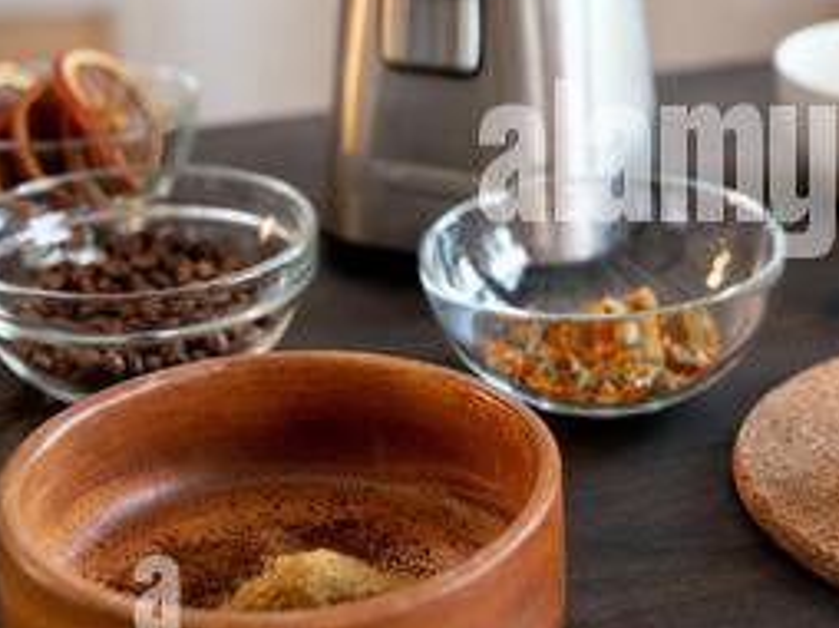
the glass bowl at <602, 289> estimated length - 12.7 cm
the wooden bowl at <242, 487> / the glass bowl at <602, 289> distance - 20.5 cm
